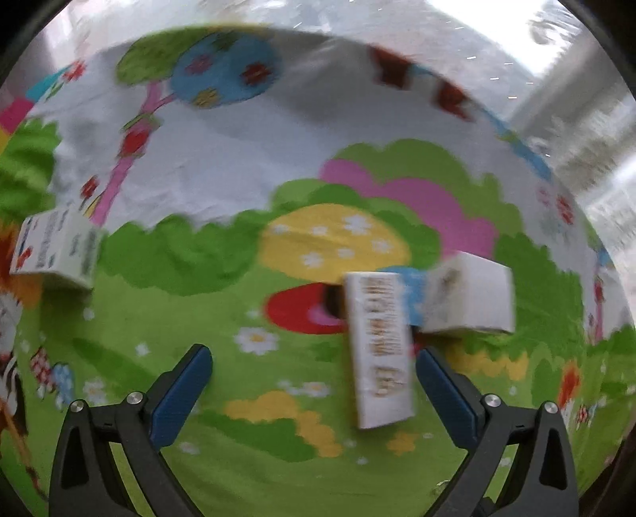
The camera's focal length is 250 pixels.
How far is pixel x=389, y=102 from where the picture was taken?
roughly 0.158 m
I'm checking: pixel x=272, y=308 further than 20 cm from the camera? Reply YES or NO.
NO
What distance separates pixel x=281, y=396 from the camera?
roughly 0.116 m
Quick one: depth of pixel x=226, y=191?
roughly 0.146 m
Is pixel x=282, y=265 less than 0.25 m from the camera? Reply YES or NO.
YES
